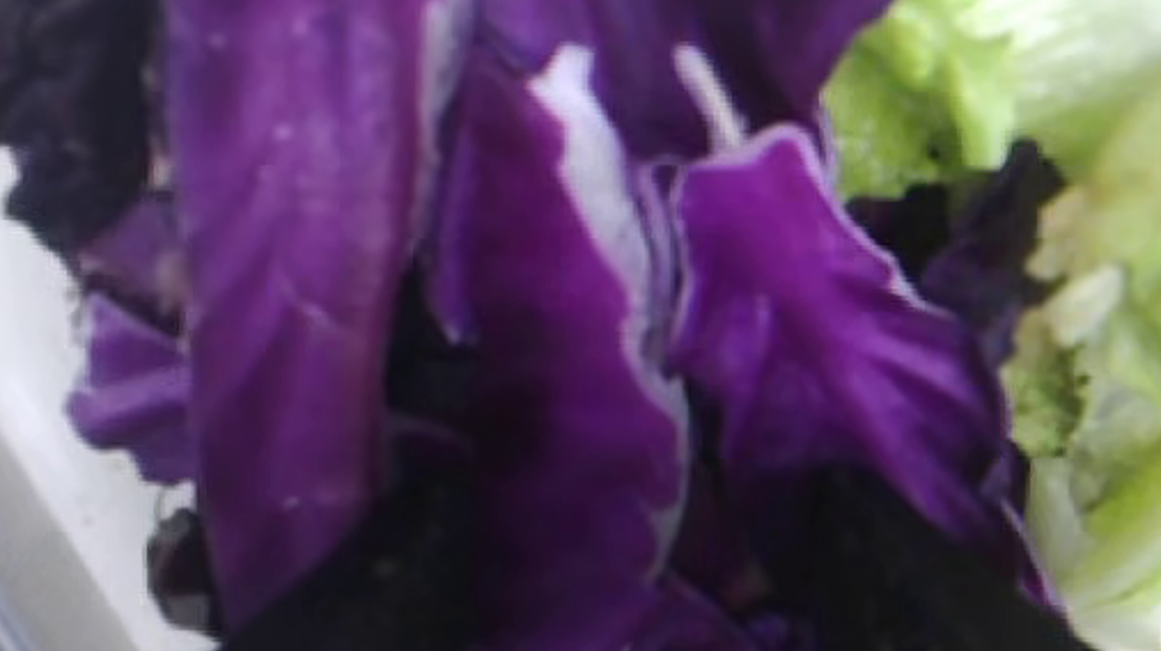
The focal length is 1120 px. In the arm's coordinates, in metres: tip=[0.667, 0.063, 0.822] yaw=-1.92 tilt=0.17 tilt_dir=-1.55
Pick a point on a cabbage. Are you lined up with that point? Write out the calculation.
Cabbage: pixel (567, 489)
Where the gripper would land: (645, 555)
Gap right in the image ≈ -0.009 m
Gap up in the image ≈ 0.011 m
Image right, in the arm's axes = (cos(yaw), sin(yaw)) = (cos(-1.92), sin(-1.92)) = (-0.342, -0.940)
Image up, in the arm's axes = (-sin(yaw), cos(yaw)) = (0.940, -0.342)
Move = gap right × image right + gap up × image up = -0.009 × (-0.342, -0.940) + 0.011 × (0.940, -0.342) = (0.013, 0.005) m
New position = tip + move = (0.667, 0.063) + (0.013, 0.005) = (0.680, 0.068) m
Length of the move = √(0.013² + 0.005²) = 0.014 m
Lined up (within 0.02 m)? 0.014 < 0.02, so yes
